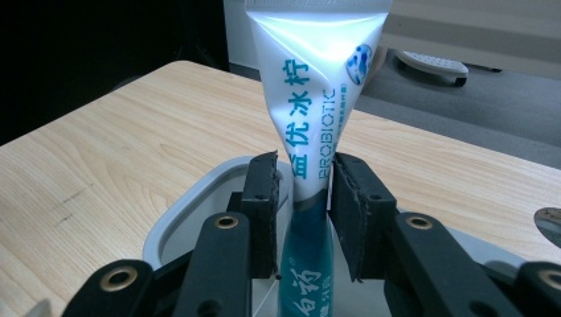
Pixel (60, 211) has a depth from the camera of 0.3 m.
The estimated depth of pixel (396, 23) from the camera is 1.2 m.
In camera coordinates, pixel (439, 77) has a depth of 1.7 m.
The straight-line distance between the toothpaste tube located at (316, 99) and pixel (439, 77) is 1.9 m.
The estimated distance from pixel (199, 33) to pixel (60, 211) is 1.3 m.
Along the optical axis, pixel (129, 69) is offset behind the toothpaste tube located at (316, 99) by 1.3 m.
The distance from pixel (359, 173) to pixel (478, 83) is 1.9 m.
